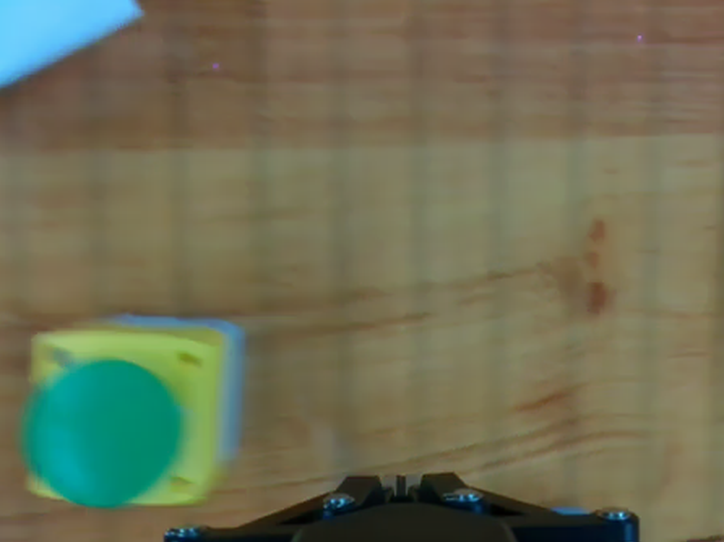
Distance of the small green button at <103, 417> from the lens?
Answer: Roughly 29 cm from the viewpoint.
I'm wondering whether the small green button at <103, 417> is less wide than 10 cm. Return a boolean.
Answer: true
